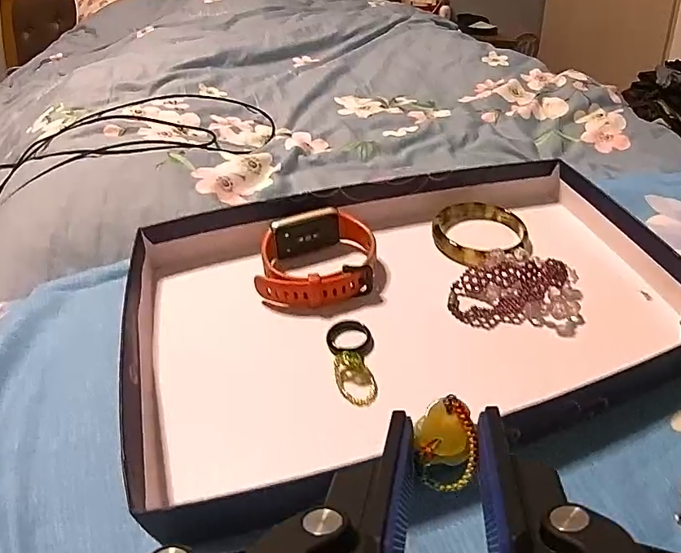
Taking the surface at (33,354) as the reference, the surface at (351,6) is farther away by 128.5 centimeters.
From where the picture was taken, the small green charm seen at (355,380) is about 22.9 centimeters away.
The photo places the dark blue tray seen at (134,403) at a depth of 19.4 centimeters.
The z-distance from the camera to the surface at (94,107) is 72.4 centimeters.
